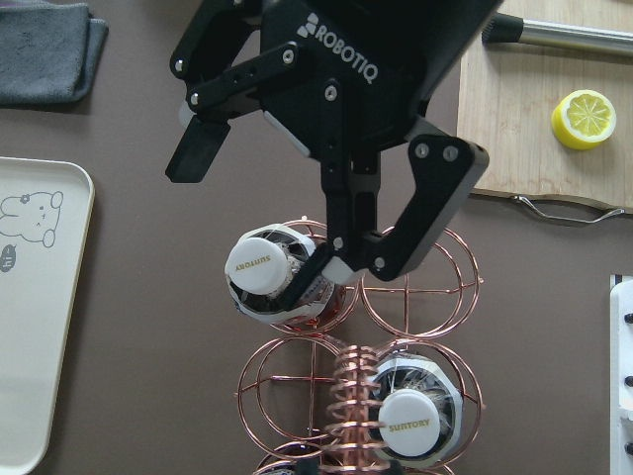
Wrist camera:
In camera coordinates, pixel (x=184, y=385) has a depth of 443 mm.
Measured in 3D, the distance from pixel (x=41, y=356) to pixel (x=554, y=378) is 500 mm.
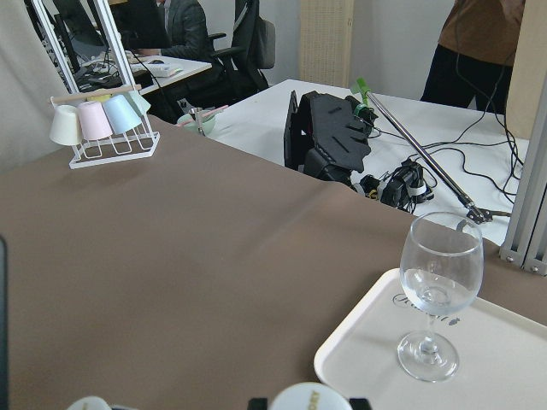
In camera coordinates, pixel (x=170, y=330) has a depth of 571 mm.
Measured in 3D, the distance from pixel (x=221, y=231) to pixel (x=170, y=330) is 223 mm.
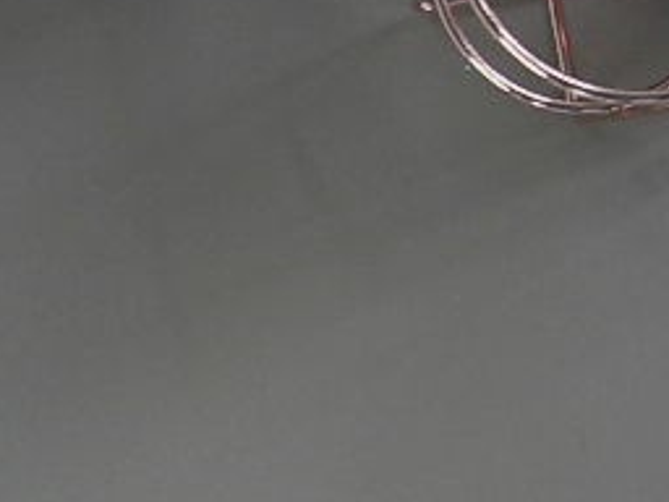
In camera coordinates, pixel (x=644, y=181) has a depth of 388 mm.
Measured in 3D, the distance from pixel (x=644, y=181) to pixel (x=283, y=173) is 115 mm.
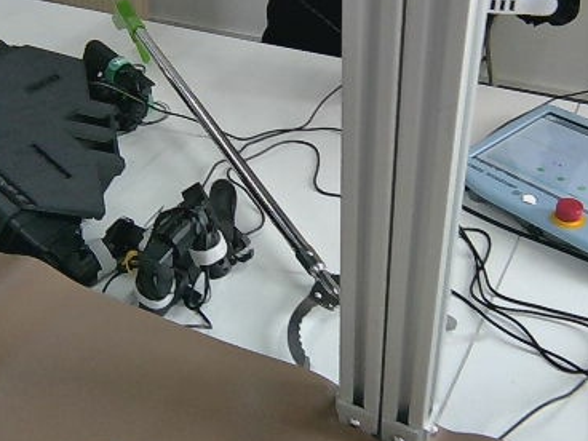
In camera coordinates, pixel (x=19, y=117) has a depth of 797 mm.
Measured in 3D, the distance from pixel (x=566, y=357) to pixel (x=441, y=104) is 441 mm.
